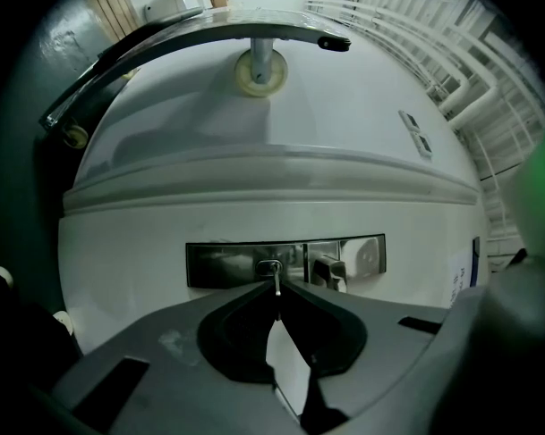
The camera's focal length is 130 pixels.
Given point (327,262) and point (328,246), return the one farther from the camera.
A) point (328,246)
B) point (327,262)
A

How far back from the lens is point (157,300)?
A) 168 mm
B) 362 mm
A

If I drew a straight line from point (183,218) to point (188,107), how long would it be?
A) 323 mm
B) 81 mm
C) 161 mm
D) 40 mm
A

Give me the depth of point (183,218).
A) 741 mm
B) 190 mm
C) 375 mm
B

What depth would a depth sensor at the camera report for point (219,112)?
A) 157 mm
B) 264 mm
B

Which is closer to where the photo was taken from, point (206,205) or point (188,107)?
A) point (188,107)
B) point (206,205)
B

